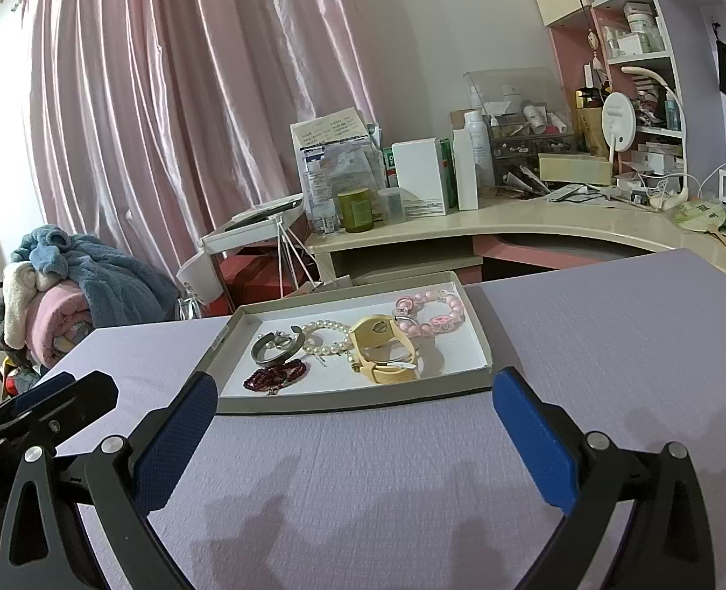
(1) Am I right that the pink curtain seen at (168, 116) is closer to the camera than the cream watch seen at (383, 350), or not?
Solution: no
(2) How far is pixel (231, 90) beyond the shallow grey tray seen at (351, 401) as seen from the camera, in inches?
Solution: 22.9
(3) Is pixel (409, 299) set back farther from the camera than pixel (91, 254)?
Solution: no
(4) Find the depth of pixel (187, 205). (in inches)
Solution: 39.4
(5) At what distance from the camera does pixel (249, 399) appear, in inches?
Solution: 10.8
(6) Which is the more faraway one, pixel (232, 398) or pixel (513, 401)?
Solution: pixel (232, 398)
